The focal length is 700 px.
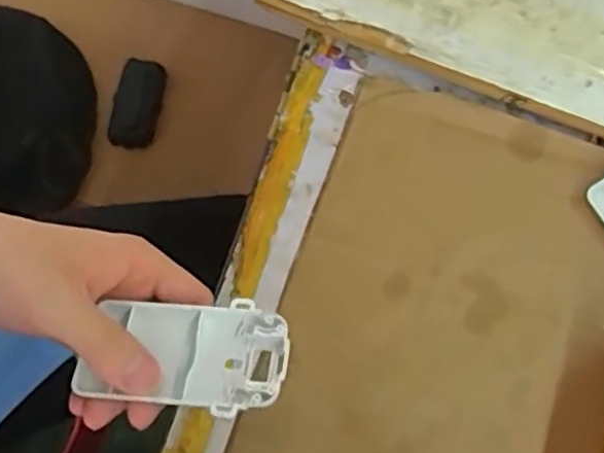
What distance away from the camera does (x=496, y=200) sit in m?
0.417

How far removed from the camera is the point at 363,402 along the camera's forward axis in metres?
0.391

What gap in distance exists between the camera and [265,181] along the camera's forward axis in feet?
1.376

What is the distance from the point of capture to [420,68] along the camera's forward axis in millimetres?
430

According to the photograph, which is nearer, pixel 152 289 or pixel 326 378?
pixel 152 289

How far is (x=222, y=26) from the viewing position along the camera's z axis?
2.856ft

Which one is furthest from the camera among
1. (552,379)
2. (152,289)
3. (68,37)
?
(68,37)

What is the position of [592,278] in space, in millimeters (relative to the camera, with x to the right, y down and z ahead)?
(169, 29, 402)

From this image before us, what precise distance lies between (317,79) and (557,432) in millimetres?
248

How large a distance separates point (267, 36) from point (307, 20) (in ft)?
1.491

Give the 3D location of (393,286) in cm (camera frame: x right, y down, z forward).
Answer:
(5.4, 3.4, 40.5)

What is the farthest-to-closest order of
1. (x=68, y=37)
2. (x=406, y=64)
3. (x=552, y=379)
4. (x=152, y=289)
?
(x=68, y=37) → (x=406, y=64) → (x=552, y=379) → (x=152, y=289)

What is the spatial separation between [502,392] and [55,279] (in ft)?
0.787

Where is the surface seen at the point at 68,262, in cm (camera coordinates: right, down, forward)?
(-10.6, 1.5, 32.9)

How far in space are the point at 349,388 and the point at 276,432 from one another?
46mm

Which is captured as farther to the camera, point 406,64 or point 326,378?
point 406,64

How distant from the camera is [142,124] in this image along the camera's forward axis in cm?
82.3

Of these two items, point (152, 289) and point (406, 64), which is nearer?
point (152, 289)

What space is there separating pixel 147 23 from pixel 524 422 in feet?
2.252

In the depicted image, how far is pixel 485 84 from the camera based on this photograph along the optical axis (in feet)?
1.375

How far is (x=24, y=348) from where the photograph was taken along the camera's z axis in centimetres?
51.1

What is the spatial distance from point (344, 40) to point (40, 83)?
0.528m

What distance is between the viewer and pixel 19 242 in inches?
12.98
